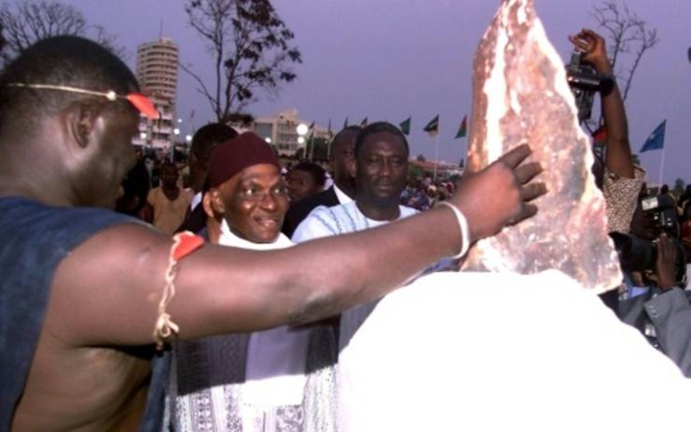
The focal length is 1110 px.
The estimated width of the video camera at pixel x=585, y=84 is 0.3 feet.
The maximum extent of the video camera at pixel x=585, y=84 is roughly 0.5 feet.
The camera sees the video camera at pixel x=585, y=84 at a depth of 7.9 feet.
